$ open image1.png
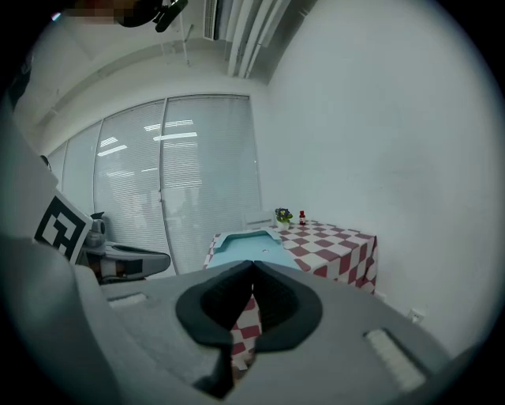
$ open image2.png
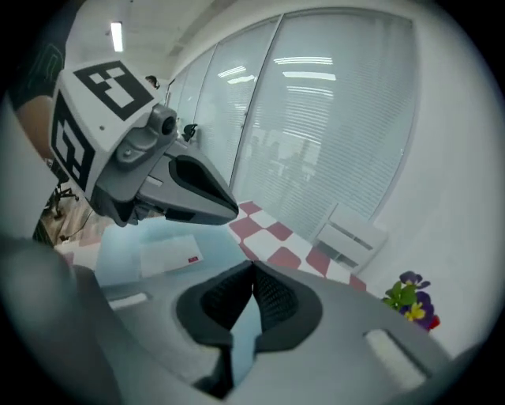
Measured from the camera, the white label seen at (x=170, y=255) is 18 cm away.
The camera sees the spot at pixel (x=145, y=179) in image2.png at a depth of 7 cm.
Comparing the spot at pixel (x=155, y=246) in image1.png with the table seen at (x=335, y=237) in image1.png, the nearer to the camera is the table seen at (x=335, y=237) in image1.png.
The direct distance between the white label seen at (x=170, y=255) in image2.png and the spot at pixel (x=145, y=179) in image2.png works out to 17 cm.
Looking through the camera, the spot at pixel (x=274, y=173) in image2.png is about 83 cm away.
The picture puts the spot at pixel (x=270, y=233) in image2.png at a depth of 33 cm.
